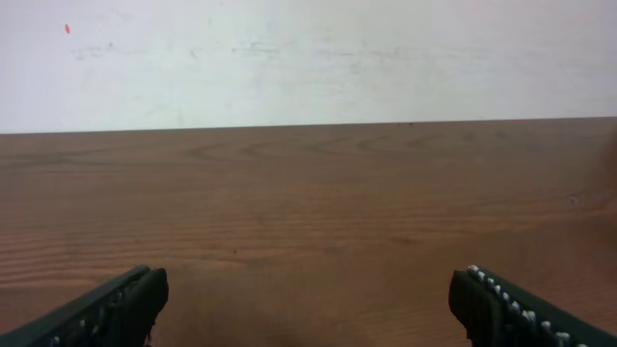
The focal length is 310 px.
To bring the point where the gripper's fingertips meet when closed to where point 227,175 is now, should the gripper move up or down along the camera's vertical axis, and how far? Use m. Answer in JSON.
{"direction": "up", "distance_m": 0.031}

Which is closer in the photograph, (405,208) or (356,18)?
(405,208)

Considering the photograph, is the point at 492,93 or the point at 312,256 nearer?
the point at 312,256

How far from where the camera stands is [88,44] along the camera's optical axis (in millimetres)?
476

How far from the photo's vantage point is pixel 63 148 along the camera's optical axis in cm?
48.6

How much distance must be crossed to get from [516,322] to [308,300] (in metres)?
0.23

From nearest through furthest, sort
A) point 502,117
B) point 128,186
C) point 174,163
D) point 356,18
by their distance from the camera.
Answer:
point 128,186 < point 174,163 < point 356,18 < point 502,117

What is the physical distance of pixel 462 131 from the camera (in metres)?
0.67

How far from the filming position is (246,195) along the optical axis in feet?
1.37

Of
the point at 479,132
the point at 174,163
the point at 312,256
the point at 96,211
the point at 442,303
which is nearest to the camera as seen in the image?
the point at 442,303

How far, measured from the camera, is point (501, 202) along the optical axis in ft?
1.46

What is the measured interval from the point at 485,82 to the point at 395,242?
49.9 cm

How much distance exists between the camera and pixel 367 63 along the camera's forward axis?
58.9cm

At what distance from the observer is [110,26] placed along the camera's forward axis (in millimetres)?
471

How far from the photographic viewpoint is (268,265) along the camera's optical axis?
0.32 metres

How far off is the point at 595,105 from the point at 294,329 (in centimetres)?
93.8

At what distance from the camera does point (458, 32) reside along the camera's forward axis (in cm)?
60.0

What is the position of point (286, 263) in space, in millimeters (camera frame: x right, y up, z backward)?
(-24, -92, -321)

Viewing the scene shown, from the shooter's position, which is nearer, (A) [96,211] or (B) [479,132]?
(A) [96,211]

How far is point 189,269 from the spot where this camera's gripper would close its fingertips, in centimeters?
24.9

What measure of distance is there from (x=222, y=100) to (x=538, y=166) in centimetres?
57.8

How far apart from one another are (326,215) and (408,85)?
37.5cm

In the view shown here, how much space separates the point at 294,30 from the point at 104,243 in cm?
42.4

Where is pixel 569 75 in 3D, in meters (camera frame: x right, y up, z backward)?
(0.595, 0.227, -0.713)

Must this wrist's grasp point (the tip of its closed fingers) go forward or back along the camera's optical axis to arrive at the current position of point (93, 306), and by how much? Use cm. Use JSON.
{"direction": "back", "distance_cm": 2.7}

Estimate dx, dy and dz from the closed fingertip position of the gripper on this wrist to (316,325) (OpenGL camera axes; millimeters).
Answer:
(6, -95, -171)

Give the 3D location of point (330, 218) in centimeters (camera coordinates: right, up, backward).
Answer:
(2.4, -5.5, -38.8)
